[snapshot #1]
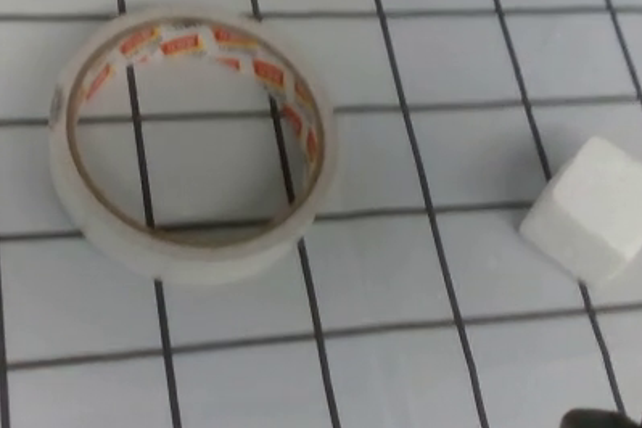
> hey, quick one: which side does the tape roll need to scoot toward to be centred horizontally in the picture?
Right
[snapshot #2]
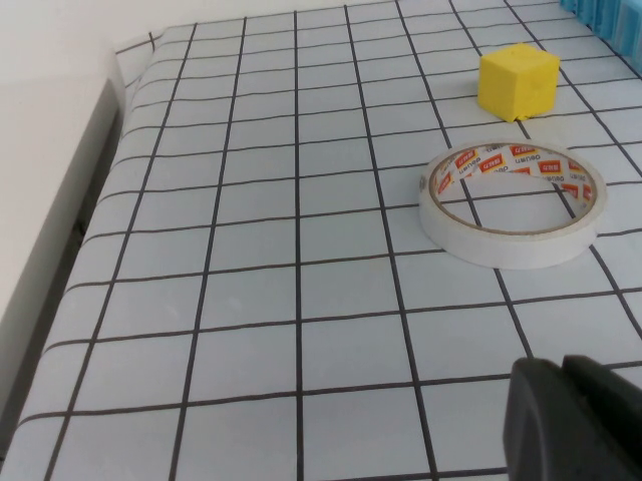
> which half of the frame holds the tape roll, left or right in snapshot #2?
Right
